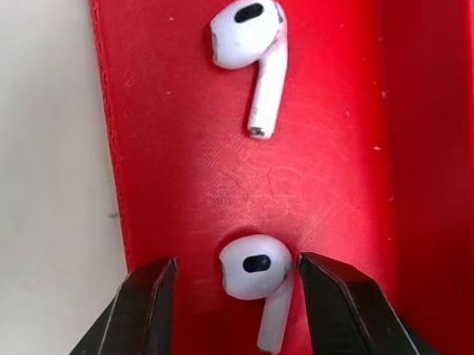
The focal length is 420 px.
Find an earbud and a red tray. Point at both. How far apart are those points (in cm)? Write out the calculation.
Earbud: pixel (256, 264), depth ≈ 10.9 cm
Red tray: pixel (367, 176), depth ≈ 11.6 cm
Difference in the image plane ≈ 3.9 cm
Depth difference = 11.6 - 10.9 = 0.7 cm
Straight-line distance = sqrt(difference in the image plane^2 + depth difference^2) = sqrt(3.9^2 + 0.7^2) = 4.0 cm
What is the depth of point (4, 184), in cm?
11.4
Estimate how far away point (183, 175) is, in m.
0.11
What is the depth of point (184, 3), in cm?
10.8
